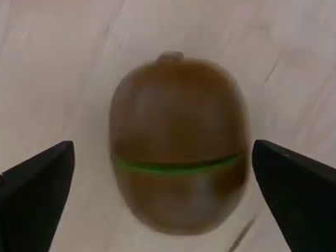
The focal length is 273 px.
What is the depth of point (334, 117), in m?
0.120
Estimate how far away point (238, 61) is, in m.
0.122
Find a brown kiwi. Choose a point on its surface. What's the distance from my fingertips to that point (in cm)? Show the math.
Where the fingertips would meet: at (158, 152), depth: about 11.0 cm
Brown kiwi: at (180, 153), depth: about 8.8 cm
Forward = object depth - fingertip depth = 8.8 - 11.0 = -2.2 cm
Right of the fingertips: about 0.5 cm
Down from the fingertips: about -0.4 cm
Total distance = sqrt(forward^2 + right^2 + down^2) = sqrt((-2.2)^2 + 0.5^2 + (-0.4)^2) = 2.3 cm
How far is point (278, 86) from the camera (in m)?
0.121
